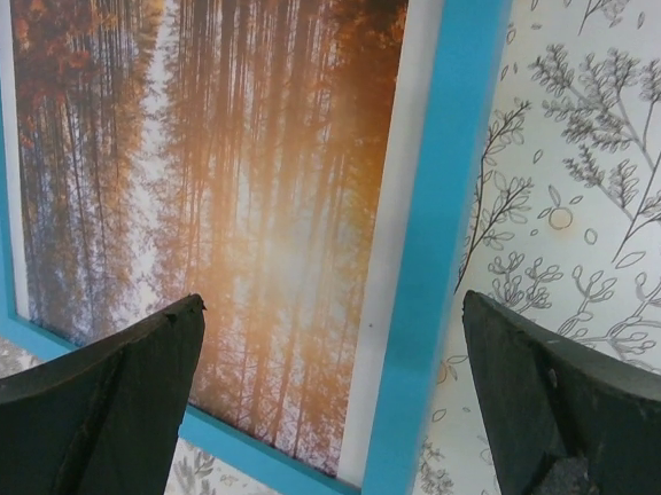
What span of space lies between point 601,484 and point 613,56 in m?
0.160

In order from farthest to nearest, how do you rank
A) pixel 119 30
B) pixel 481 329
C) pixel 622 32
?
1. pixel 119 30
2. pixel 622 32
3. pixel 481 329

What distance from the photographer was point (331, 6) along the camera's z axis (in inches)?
7.77

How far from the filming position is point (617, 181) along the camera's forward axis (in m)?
0.175

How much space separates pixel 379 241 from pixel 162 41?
15.1 centimetres

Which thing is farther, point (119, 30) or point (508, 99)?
point (119, 30)

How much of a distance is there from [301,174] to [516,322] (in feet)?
0.437

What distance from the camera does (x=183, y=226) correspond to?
0.251m

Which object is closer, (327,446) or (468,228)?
(468,228)

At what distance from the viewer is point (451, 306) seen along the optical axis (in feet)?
0.692

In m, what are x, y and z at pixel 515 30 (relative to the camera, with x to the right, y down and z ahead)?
(0.075, -0.088, 0.179)

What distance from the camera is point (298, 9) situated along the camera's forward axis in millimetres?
195

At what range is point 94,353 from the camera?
0.094 metres

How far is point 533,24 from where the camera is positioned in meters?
0.176

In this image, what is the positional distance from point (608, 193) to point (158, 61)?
0.728ft

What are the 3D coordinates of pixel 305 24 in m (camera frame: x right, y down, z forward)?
(-0.011, -0.097, 0.195)

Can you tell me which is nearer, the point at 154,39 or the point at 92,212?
the point at 154,39

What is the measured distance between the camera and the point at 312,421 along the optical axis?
249 mm

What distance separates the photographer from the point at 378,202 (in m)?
0.207

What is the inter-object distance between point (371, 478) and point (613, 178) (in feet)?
0.609

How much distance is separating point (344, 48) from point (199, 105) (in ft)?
0.263

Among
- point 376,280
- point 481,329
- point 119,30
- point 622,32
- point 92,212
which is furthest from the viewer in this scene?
point 92,212

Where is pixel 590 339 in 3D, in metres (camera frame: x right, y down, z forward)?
(0.112, 0.040, 0.190)
